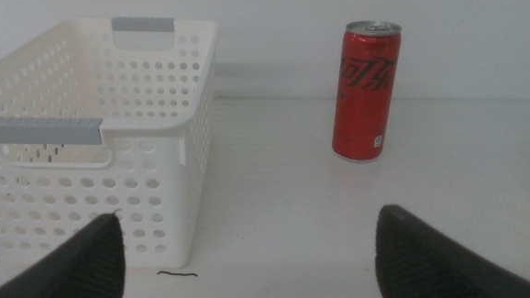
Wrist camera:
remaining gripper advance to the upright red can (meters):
0.299
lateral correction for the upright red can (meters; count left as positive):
-0.125
